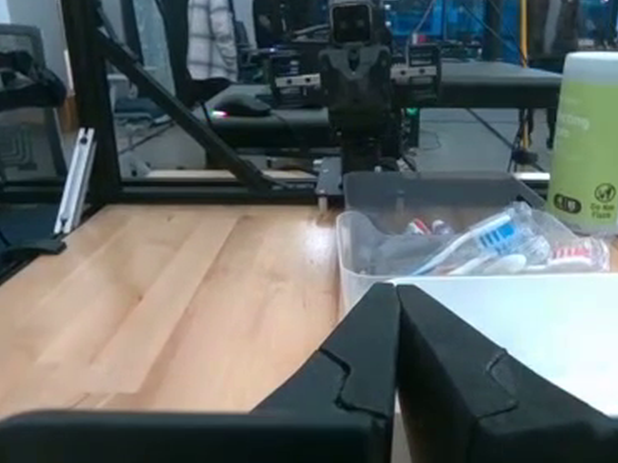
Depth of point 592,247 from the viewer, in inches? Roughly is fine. Roughly 14 inches
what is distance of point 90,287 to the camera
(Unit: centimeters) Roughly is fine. Roughly 49 centimeters
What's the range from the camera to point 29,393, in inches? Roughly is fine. Roughly 14 inches
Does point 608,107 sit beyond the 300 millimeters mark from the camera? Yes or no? Yes
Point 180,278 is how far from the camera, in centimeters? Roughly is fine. Roughly 50 centimeters
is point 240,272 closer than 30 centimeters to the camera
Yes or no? No
